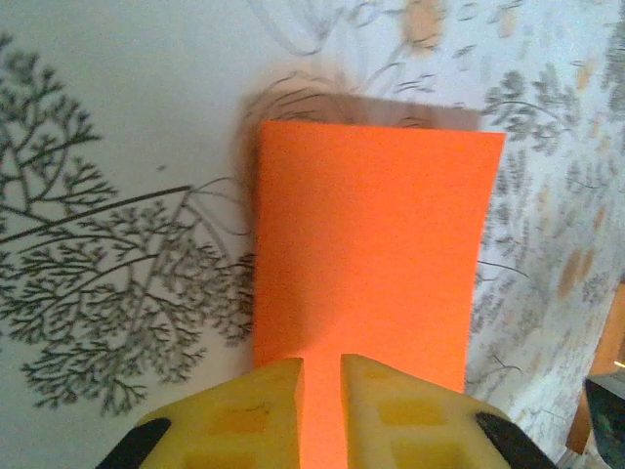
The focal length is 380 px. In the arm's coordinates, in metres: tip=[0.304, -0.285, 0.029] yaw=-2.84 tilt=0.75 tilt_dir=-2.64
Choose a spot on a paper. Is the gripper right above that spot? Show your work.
Paper: at (371, 254)
Going straight down, the gripper lands at: (317, 370)
Gap right in the image ~ 0.014 m
Gap up in the image ~ 0.028 m
Image right, in the arm's axes = (cos(yaw), sin(yaw)) = (cos(-2.84), sin(-2.84)) = (-0.955, -0.297)
Image up, in the arm's axes = (-sin(yaw), cos(yaw)) = (0.297, -0.955)
Move = gap right * image right + gap up * image up = 0.014 * (-0.955, -0.297) + 0.028 * (0.297, -0.955) = (-0.005, -0.031) m
New position = tip + move = (0.304, -0.285) + (-0.005, -0.031) = (0.299, -0.316) m
Length of the move = sqrt((-0.005)**2 + (-0.031)**2) = 0.031 m
Lined up (within 0.02 m)? 0.031 >= 0.02, so no
